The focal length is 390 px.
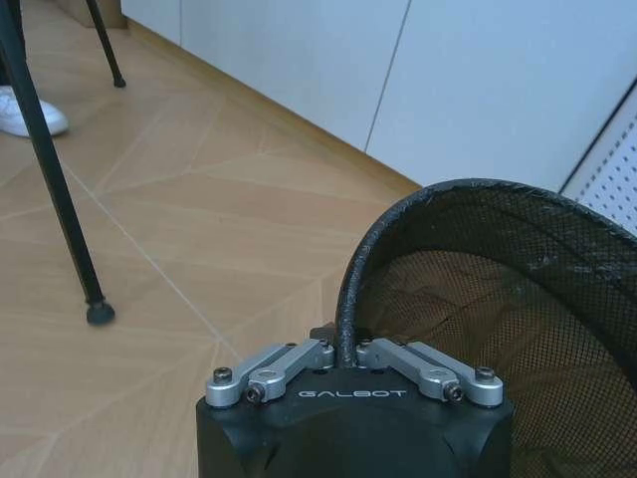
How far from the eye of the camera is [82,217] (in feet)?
2.171

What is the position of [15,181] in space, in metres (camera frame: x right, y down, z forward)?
(-0.545, -0.110, 0.696)

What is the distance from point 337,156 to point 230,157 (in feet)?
0.937

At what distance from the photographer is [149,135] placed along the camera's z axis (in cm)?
92.7

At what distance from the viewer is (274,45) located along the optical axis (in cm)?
100.4

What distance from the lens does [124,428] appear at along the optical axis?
418mm

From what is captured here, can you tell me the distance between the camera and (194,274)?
61.4 centimetres

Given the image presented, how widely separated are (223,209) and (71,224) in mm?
336

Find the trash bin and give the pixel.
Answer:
[499, 299]

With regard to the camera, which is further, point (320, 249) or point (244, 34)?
point (244, 34)

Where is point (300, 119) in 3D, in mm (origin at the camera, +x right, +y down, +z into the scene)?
(-57, -349, 1103)

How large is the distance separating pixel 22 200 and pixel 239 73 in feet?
2.248

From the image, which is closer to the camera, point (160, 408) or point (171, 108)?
point (160, 408)

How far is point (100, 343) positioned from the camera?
0.490 m

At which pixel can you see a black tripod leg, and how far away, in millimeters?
(59, 198), 428 millimeters

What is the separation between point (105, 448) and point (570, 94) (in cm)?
79.1

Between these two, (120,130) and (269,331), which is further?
(120,130)

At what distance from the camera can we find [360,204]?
2.904 feet

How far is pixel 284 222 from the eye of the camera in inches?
30.31
